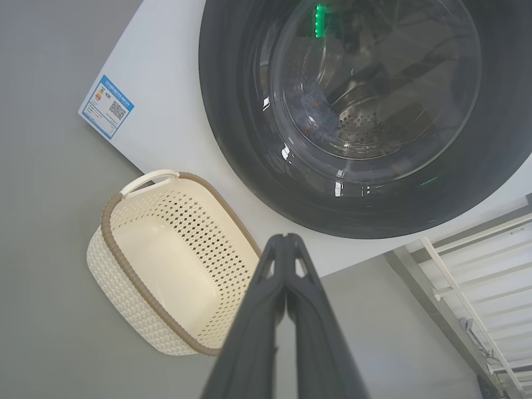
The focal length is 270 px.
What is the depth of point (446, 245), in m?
1.497
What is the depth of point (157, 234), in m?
0.543
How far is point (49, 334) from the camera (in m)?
0.340
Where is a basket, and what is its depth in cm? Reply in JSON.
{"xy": [173, 252], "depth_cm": 55.1}
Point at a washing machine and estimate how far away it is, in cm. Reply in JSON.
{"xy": [373, 118], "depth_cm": 45.5}
